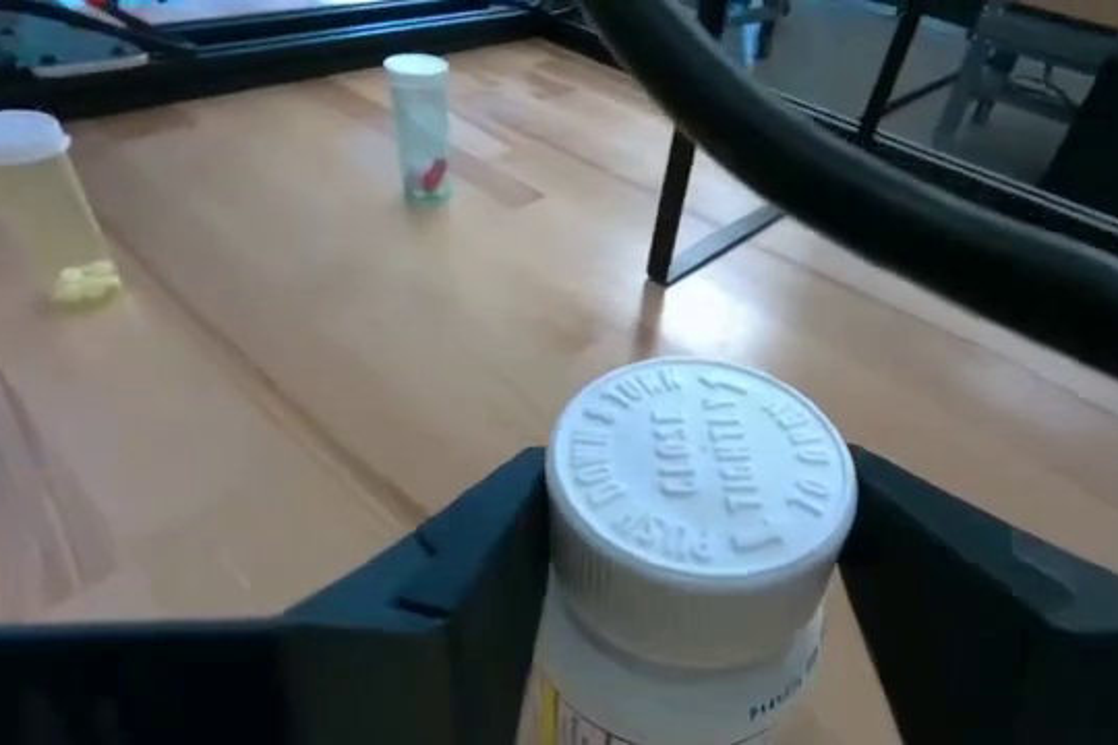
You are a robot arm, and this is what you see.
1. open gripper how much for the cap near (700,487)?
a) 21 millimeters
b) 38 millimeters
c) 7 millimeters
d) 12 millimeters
b) 38 millimeters
